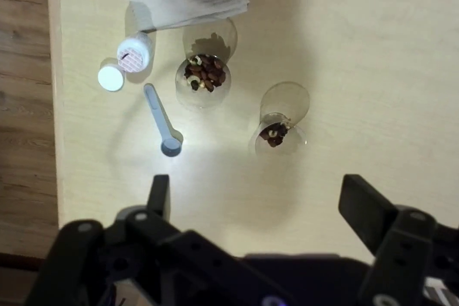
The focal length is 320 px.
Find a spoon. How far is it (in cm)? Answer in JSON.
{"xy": [158, 113], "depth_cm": 58.7}
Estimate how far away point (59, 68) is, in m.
0.558
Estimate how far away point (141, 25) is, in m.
0.501
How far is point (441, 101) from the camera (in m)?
0.574
